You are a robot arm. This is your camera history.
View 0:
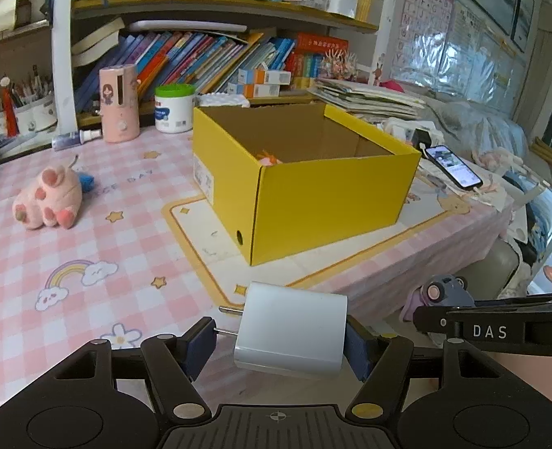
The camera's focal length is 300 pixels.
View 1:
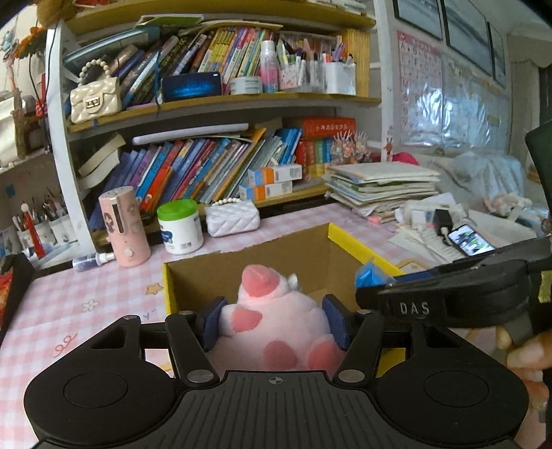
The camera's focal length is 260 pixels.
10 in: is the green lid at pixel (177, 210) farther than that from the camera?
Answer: Yes.
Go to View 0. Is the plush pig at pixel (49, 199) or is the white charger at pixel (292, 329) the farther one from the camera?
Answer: The plush pig.
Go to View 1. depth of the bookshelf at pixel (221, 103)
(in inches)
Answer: 22.8 in.
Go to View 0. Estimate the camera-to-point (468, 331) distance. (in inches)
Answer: 5.2 in.
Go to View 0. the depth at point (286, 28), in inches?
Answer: 35.6 in.
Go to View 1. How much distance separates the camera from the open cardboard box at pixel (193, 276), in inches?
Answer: 12.4 in.
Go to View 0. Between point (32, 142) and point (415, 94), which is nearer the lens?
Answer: Point (32, 142).
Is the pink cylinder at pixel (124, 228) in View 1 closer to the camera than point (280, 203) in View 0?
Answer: No.
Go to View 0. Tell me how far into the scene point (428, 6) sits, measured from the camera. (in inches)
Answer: 48.1 in.
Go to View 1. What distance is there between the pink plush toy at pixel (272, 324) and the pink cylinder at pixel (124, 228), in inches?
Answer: 18.9 in.
